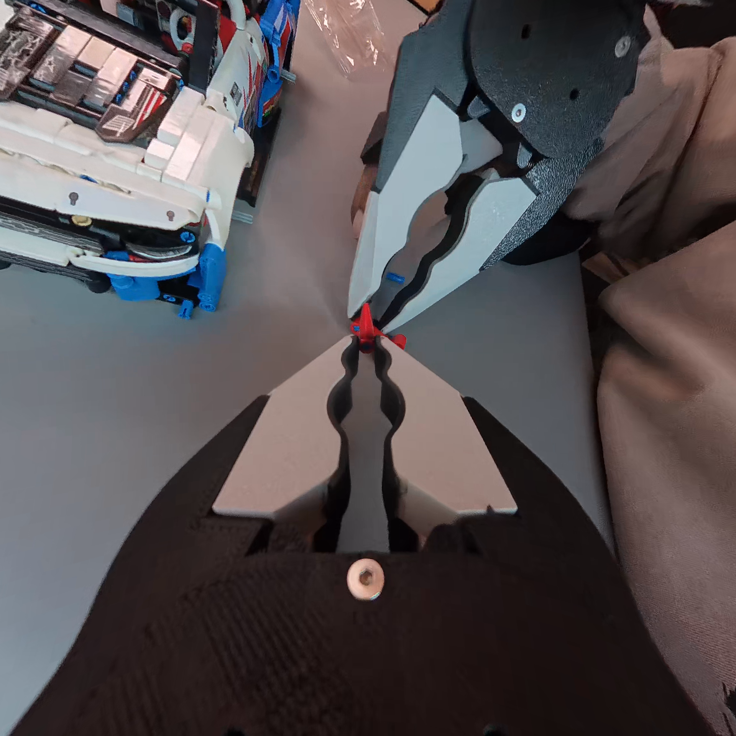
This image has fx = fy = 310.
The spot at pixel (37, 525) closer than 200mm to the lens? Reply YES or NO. YES
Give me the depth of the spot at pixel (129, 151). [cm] 11.8cm
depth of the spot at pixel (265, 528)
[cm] 6.2cm
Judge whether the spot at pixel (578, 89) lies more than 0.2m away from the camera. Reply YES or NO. NO
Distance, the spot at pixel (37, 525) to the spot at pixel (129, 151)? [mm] 137mm
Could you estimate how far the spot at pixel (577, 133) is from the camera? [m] 0.132m
